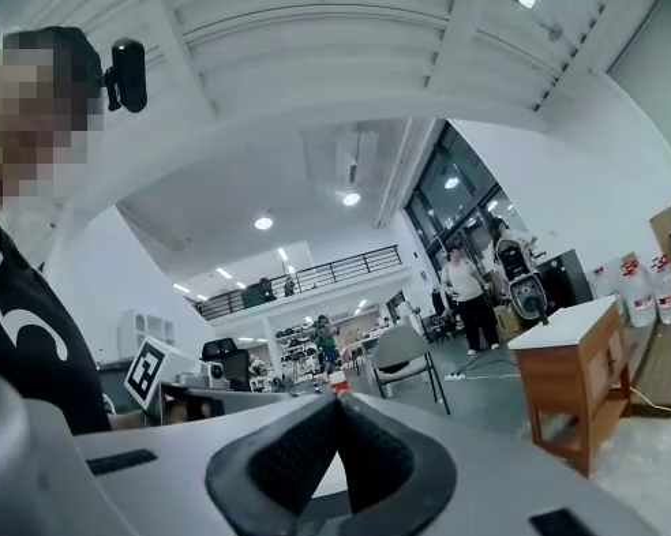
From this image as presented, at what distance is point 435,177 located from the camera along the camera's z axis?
16.426ft

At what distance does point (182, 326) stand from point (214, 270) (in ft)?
11.374

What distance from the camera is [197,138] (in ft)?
3.954

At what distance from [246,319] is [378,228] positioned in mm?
5573

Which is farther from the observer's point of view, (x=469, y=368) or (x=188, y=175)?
(x=188, y=175)

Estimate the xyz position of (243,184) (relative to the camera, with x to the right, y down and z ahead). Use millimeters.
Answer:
(-2434, -2253, 5107)

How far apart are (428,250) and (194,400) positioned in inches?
259.05

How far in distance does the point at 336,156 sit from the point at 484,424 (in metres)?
6.042

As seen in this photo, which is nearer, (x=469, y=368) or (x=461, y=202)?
(x=469, y=368)

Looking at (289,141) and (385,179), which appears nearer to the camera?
(289,141)

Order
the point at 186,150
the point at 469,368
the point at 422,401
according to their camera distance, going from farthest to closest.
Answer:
the point at 469,368 → the point at 422,401 → the point at 186,150

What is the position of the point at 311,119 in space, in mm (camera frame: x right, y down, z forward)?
(-183, -1149, 1421)

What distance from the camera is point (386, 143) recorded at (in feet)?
16.953

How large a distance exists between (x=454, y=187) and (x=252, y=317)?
21.926ft

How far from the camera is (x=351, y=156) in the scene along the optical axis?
502.9cm

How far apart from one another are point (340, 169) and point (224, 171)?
306.8cm

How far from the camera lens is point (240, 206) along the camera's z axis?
5653 mm

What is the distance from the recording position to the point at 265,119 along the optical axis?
1.297 meters

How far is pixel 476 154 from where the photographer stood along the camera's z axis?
3.506m

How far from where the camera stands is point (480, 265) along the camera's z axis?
413.0 cm

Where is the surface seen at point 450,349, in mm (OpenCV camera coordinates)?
(2240, 1544, 3451)

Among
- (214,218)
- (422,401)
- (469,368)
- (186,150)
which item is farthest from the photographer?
(214,218)

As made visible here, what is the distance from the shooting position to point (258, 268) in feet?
22.377
